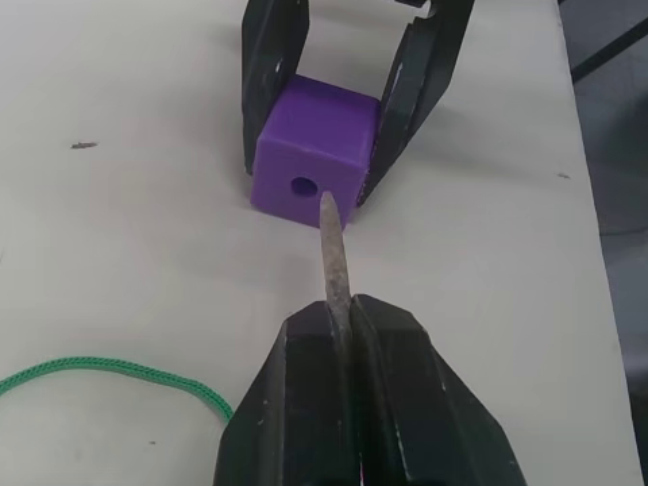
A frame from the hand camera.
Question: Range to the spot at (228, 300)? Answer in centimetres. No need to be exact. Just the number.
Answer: 14

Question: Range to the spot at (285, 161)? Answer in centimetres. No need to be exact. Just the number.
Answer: 15

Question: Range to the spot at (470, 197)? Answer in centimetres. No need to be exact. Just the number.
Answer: 18

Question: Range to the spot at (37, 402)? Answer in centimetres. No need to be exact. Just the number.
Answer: 12

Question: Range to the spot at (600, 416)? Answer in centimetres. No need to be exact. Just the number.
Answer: 14

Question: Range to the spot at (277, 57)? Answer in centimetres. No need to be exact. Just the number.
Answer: 15

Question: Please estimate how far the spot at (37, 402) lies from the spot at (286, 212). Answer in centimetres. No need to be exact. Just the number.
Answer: 8

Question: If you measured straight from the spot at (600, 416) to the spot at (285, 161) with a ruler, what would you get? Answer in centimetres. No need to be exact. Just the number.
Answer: 11

